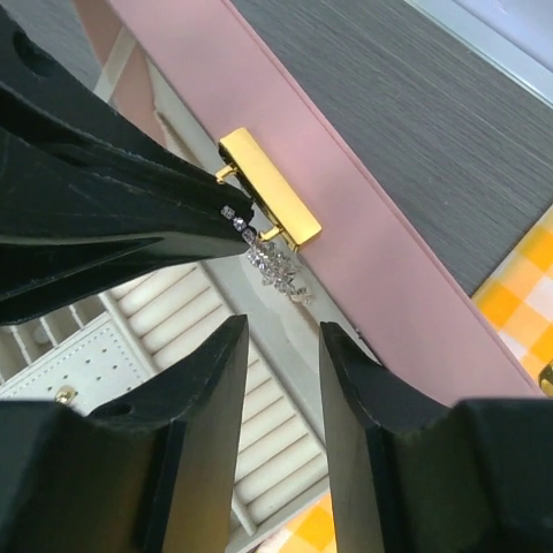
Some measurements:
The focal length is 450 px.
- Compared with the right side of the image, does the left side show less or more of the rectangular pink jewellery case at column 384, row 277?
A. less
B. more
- A.
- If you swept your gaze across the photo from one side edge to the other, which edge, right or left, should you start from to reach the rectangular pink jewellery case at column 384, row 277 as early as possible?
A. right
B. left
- A.
